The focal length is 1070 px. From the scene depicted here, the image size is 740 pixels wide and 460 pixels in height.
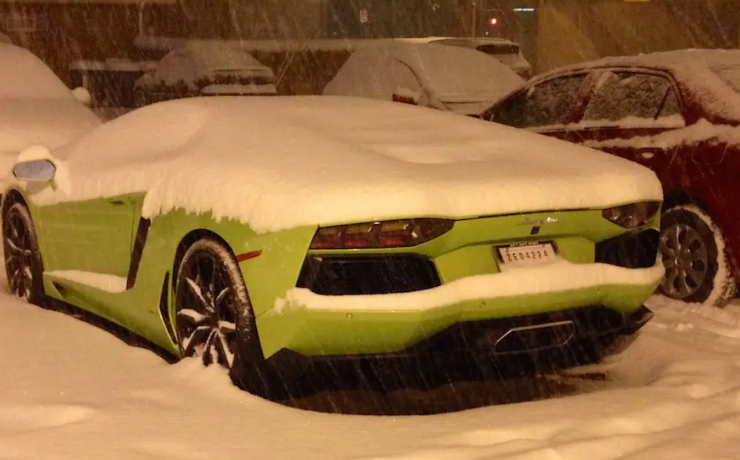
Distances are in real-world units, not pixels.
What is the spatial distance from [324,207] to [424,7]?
138 ft

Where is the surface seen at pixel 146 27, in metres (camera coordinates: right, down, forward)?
(-6.25, -5.67, 29.78)

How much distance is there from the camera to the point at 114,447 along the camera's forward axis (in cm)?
398

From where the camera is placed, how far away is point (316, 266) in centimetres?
415

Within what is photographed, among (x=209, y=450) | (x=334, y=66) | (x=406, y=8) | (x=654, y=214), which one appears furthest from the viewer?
(x=406, y=8)

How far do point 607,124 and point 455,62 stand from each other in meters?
6.26

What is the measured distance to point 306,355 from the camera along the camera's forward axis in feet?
14.1

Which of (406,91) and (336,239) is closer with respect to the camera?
(336,239)

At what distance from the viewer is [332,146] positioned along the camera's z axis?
15.5 feet

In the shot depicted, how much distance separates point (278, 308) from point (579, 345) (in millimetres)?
1625

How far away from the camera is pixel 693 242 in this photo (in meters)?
6.64

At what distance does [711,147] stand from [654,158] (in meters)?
0.45

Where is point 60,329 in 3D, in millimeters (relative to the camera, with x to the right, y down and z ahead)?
(-1640, 526, 5614)

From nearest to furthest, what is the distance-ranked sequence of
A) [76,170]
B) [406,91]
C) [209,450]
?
[209,450] < [76,170] < [406,91]

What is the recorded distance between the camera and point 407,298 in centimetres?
414

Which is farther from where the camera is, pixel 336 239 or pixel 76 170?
pixel 76 170

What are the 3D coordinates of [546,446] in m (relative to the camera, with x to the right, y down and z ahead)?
(0.66, 0.82, 4.04)

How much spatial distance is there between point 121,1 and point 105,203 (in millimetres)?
24320

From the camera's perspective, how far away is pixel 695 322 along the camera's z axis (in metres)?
6.08

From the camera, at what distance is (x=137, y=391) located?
4606mm

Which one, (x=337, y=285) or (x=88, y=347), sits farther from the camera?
(x=88, y=347)

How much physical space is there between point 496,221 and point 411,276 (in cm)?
43

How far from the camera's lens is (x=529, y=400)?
16.1 ft
